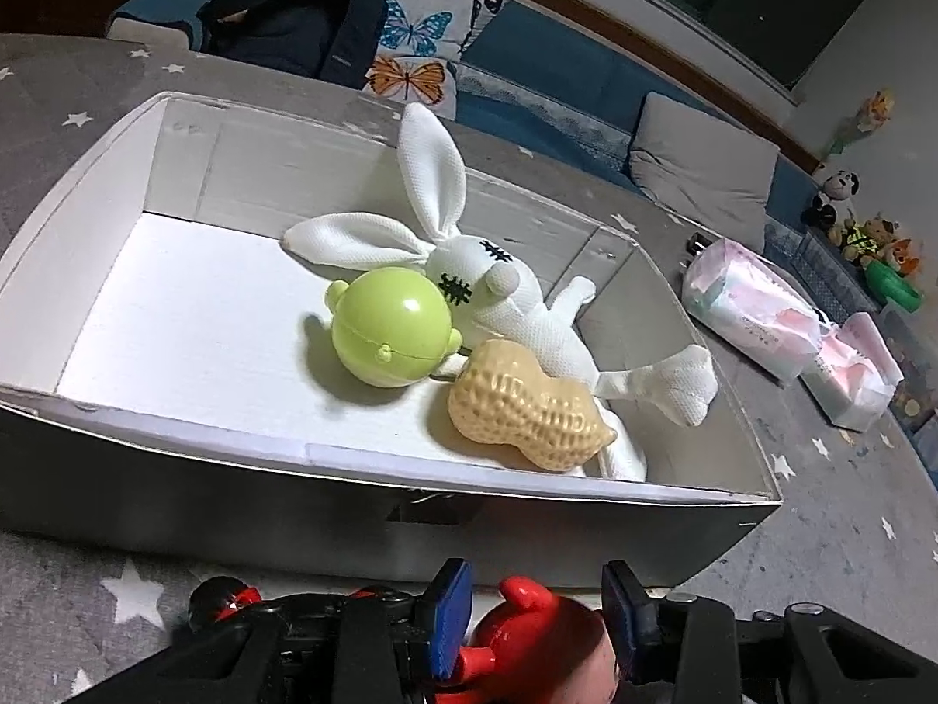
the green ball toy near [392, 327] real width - 4.8 cm
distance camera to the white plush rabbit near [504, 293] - 25.6 cm
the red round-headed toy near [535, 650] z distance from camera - 14.7 cm
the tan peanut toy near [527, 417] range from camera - 23.1 cm
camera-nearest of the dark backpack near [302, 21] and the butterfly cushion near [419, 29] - the dark backpack
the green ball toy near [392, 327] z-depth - 21.1 cm
